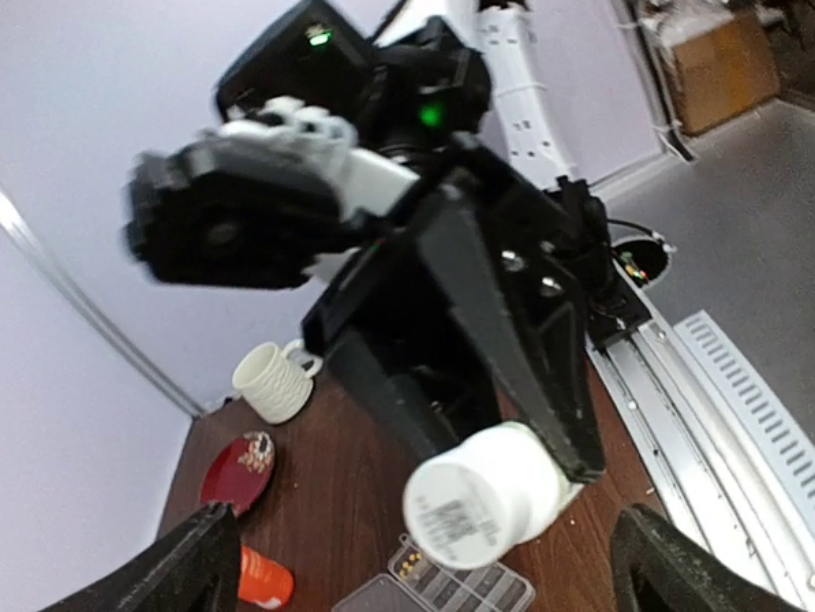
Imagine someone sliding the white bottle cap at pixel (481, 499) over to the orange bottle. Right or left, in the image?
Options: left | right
left
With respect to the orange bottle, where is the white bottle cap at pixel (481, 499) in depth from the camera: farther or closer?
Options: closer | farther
closer
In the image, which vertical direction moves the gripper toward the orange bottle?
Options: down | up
down
